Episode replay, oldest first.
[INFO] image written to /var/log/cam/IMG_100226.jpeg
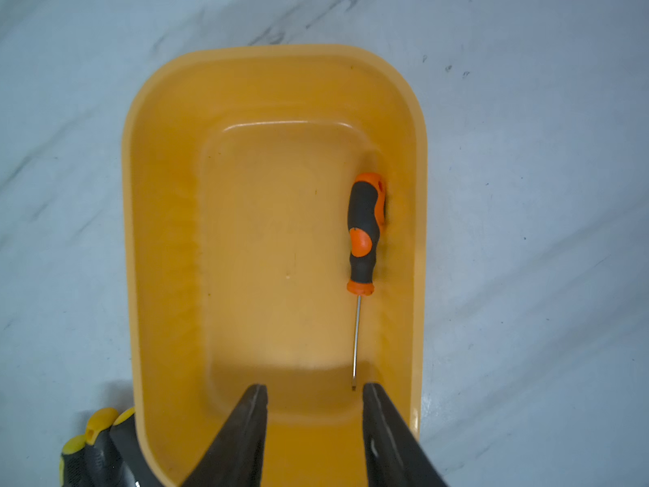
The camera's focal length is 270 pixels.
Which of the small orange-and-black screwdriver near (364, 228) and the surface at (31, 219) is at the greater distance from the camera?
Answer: The surface at (31, 219)
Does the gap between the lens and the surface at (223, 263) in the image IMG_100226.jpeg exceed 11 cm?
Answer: Yes
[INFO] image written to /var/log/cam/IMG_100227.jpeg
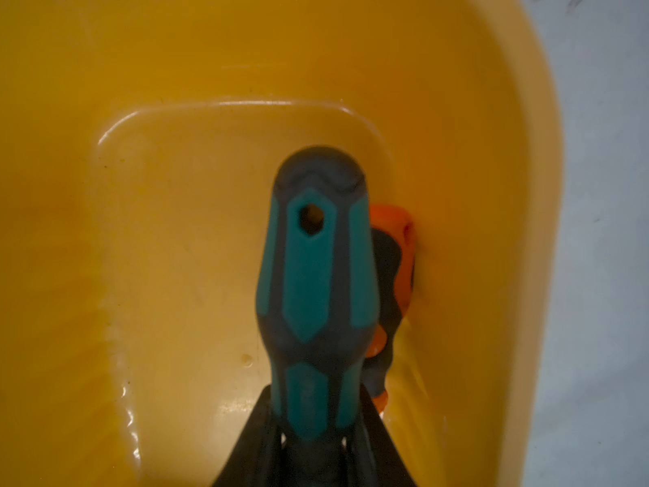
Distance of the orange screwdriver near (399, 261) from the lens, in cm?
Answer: 9.3 cm
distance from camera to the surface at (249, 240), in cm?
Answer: 11.5 cm
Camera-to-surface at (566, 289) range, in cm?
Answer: 11.7 cm
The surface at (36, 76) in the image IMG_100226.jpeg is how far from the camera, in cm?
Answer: 20.7 cm
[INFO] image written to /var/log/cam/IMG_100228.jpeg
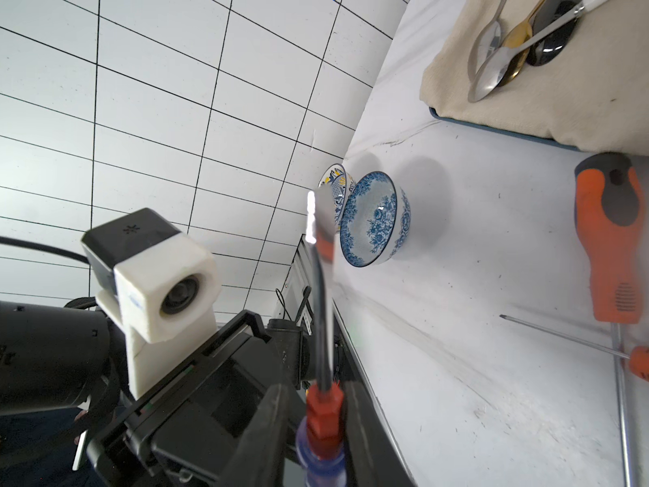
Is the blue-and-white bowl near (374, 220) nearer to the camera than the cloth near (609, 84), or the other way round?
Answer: The cloth
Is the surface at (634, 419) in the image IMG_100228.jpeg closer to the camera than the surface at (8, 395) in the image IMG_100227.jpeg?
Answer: No
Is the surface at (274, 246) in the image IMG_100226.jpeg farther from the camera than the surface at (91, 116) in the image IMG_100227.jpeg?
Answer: Yes
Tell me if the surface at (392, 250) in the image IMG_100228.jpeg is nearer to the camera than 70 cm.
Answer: Yes
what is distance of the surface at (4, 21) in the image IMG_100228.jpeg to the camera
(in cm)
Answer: 36.1 cm
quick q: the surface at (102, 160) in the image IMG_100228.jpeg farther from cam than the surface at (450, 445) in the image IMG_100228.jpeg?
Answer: Yes
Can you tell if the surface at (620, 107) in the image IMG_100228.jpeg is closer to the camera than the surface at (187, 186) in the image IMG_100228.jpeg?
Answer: Yes
